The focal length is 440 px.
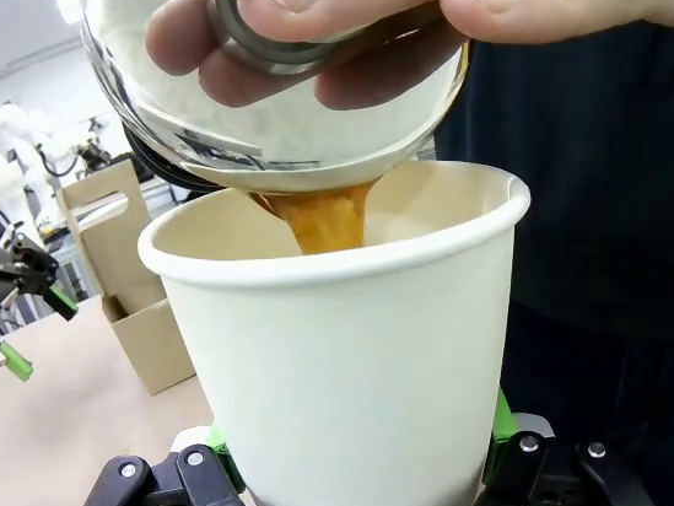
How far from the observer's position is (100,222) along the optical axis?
42.7 centimetres

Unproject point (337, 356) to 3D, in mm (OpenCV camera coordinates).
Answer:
(0, 16, 70)

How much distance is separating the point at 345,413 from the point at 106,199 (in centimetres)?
46.8

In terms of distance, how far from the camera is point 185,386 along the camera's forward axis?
42.6 centimetres

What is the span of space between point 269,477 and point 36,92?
259.00 inches

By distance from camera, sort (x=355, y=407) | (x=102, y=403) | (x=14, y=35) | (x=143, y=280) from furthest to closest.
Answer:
(x=14, y=35), (x=143, y=280), (x=102, y=403), (x=355, y=407)

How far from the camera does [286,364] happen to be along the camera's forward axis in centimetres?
7.2

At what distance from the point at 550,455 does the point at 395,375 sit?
5.6 cm

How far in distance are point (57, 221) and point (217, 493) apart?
2.823 meters

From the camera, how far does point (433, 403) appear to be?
7.8cm

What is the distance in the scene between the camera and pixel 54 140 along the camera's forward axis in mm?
1787

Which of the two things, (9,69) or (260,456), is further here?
(9,69)

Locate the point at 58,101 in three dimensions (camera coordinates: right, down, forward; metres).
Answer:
(-3.730, -2.072, 4.969)

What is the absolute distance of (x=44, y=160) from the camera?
185.4 centimetres

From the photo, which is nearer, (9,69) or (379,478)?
(379,478)

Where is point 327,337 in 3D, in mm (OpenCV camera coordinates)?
(-2, 13, 68)

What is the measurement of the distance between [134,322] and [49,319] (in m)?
0.419

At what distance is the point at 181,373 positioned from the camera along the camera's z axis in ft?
1.432

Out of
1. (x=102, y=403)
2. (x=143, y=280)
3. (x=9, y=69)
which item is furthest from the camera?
(x=9, y=69)

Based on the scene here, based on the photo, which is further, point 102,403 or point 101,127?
point 101,127

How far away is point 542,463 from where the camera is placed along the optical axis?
0.090 meters

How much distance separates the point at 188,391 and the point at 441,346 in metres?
0.400

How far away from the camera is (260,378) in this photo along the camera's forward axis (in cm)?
7.5
